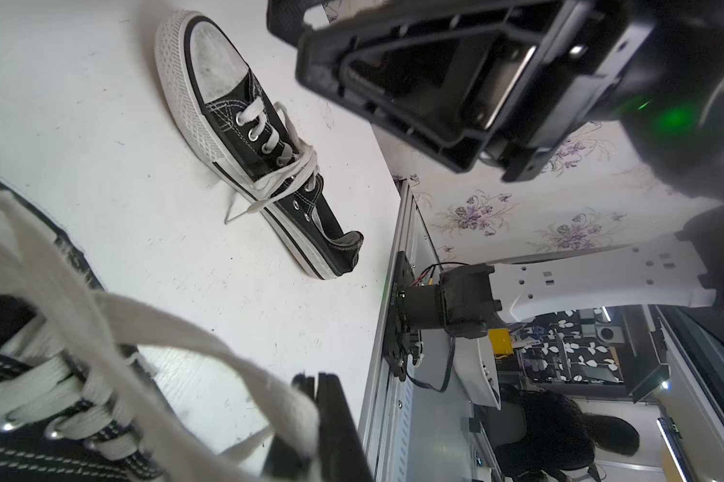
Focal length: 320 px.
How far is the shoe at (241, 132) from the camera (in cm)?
24.8
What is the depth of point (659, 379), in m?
0.645
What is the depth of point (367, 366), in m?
0.400
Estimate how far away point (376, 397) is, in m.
0.405
